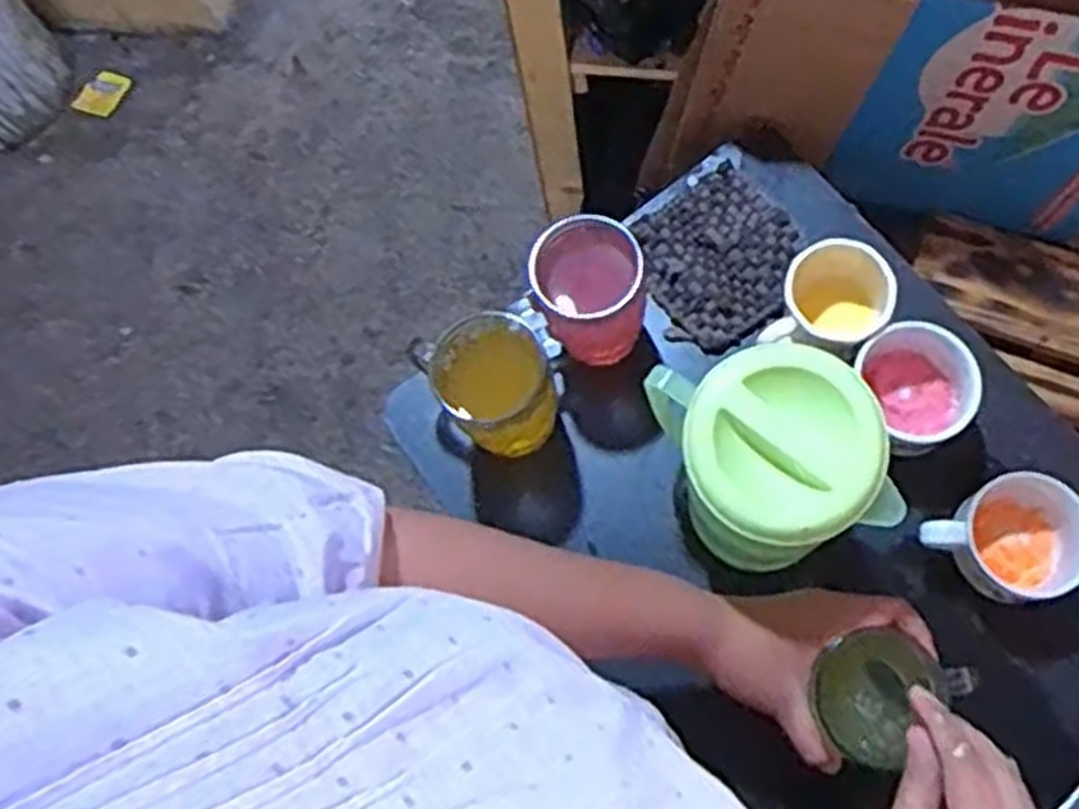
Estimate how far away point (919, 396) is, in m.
0.681
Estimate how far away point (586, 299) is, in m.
0.677
